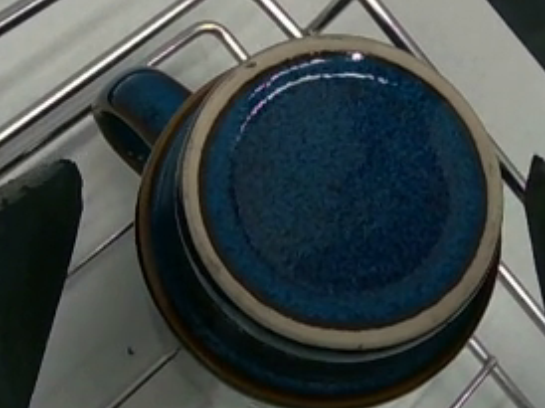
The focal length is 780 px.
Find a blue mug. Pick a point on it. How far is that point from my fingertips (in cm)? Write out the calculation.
Where the fingertips would meet: pixel (295, 218), depth ≈ 14.8 cm
Blue mug: pixel (319, 202), depth ≈ 11.4 cm
Forward = object depth − fingertip depth = 11.4 − 14.8 = -3.4 cm
Right of the fingertips ≈ 0.5 cm
Down from the fingertips ≈ -0.8 cm
Straight-line distance = √(forward² + right² + down²) = √((-3.4)² + 0.5² + (-0.8)²) = 3.5 cm
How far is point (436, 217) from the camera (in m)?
0.117
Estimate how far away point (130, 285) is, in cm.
20.3
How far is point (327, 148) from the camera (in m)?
0.118
